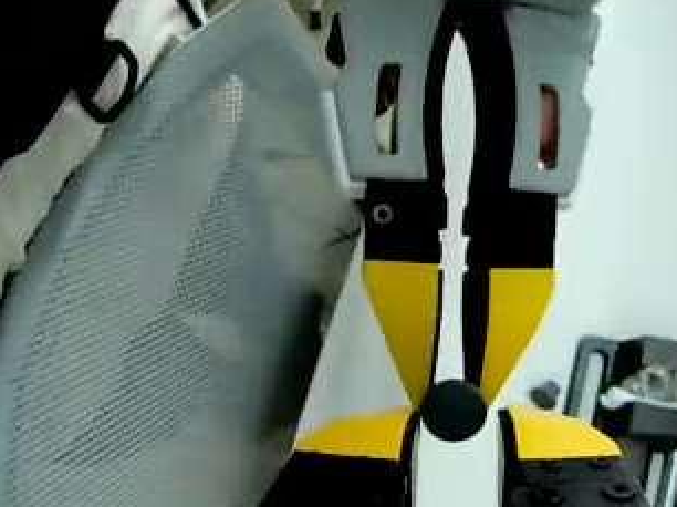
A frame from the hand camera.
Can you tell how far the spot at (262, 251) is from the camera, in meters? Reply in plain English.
From the viewpoint of this photo, the spot at (262, 251) is 0.324m away.
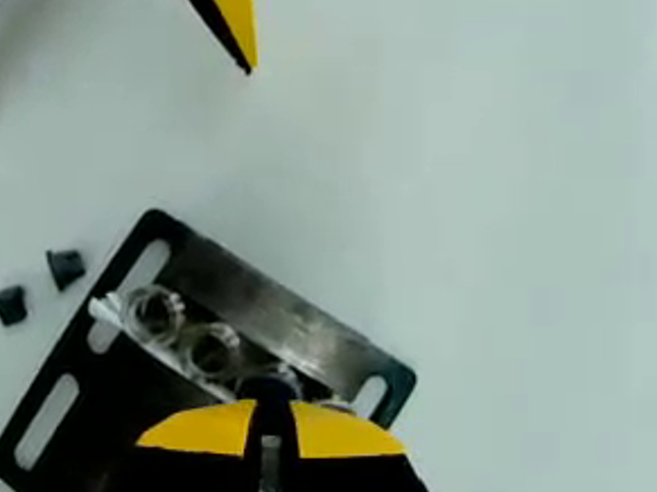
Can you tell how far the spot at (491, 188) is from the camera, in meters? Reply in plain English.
From the viewpoint of this photo, the spot at (491, 188) is 0.227m away.
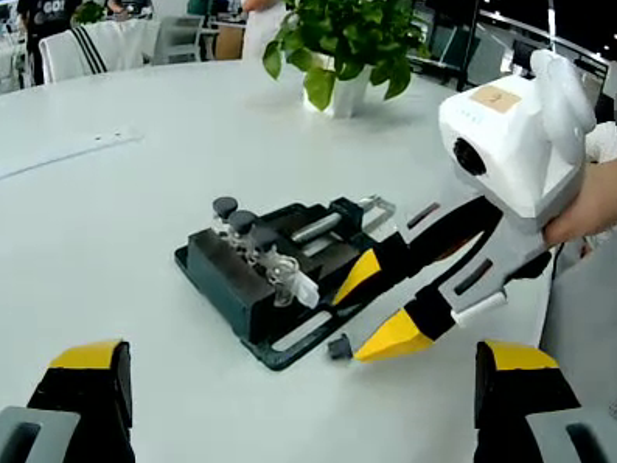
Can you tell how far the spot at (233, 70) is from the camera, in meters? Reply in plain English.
From the viewpoint of this photo, the spot at (233, 70) is 1.022m away.
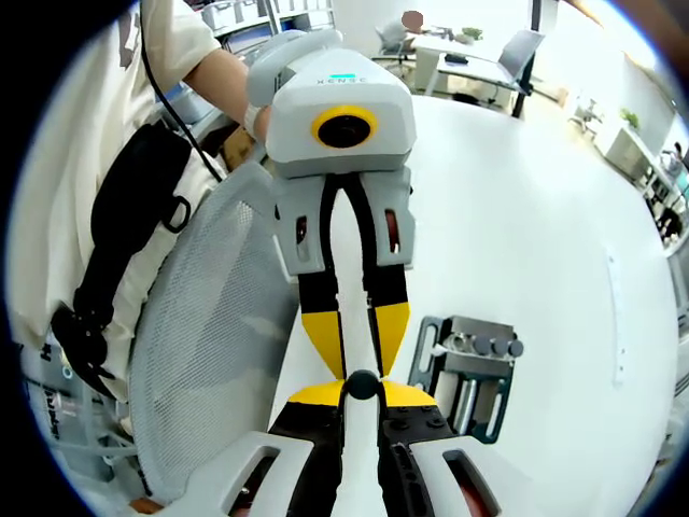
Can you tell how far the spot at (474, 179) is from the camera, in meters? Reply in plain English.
From the viewpoint of this photo, the spot at (474, 179) is 0.369m away.
